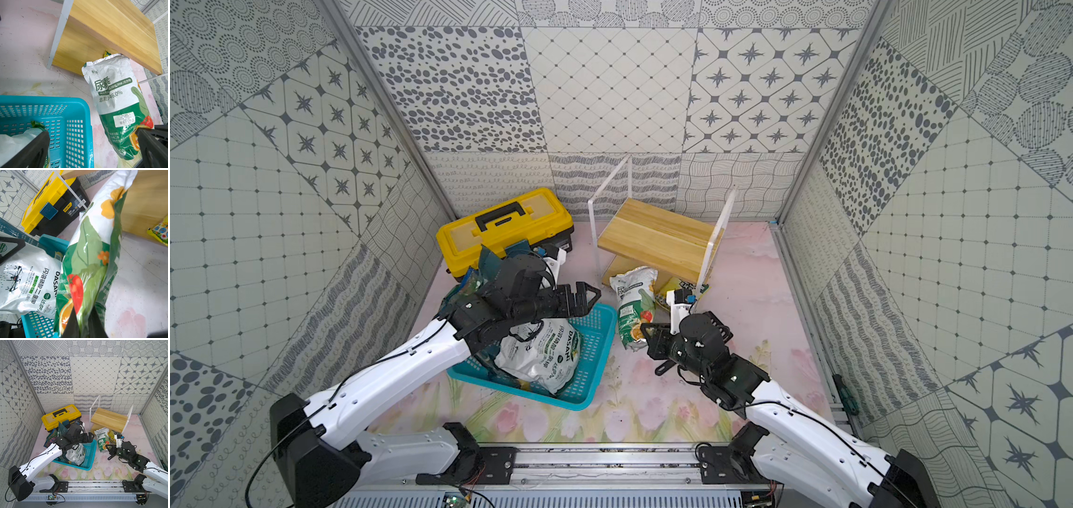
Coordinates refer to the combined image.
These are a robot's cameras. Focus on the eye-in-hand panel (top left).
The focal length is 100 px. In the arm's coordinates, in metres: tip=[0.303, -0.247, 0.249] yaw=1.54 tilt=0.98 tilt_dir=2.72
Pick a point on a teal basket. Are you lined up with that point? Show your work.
Teal basket: pixel (77, 102)
Where the gripper would land if lowered straight down: (55, 129)
Gap right in the image: about 0.026 m
Gap up in the image: about 0.058 m
Image right, in the arm's axes = (cos(yaw), sin(yaw)) = (cos(1.54), sin(1.54)) = (0.031, 1.000)
Image up, in the arm's axes = (-sin(yaw), cos(yaw)) = (-1.000, 0.031)
Move = gap right * image right + gap up * image up = 0.026 * (0.031, 1.000) + 0.058 * (-1.000, 0.031) = (-0.057, 0.028) m
New position = tip + move = (0.303, -0.247) + (-0.057, 0.028) = (0.246, -0.219) m
Length of the move = sqrt((-0.057)^2 + 0.028^2) = 0.064 m
Lined up (within 0.02 m)? 0.064 >= 0.02, so no
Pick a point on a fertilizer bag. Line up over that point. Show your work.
Fertilizer bag: pixel (115, 93)
Where the gripper would land if lowered straight down: (55, 129)
Gap right in the image: about 0.070 m
Gap up in the image: about 0.062 m
Image right, in the arm's axes = (cos(yaw), sin(yaw)) = (cos(1.54), sin(1.54)) = (0.031, 1.000)
Image up, in the arm's axes = (-sin(yaw), cos(yaw)) = (-1.000, 0.031)
Move = gap right * image right + gap up * image up = 0.070 * (0.031, 1.000) + 0.062 * (-1.000, 0.031) = (-0.060, 0.072) m
New position = tip + move = (0.303, -0.247) + (-0.060, 0.072) = (0.243, -0.175) m
Length of the move = sqrt((-0.060)^2 + 0.072^2) = 0.094 m
Lined up before moving (within 0.02 m)? 0.094 >= 0.02, so no
